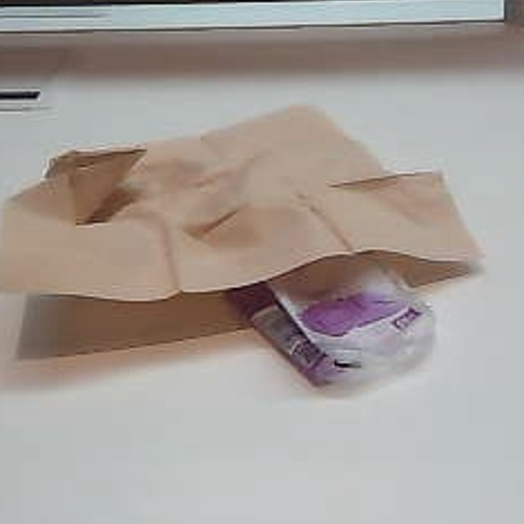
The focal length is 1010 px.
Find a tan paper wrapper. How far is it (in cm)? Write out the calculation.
Pixel: (237, 206)
Opposite edges: (1, 231), (441, 177)
Apparent size = sqrt((441 - 1)**2 + (231 - 177)**2) = 443 px
True size ~ 19.3 cm
Distance from the camera = focal length * true size / apparent size = 1010 * 19.3 / 443 = 44.0 cm
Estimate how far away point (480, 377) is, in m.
0.371
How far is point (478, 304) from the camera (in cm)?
41.4
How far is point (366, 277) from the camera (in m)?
0.407
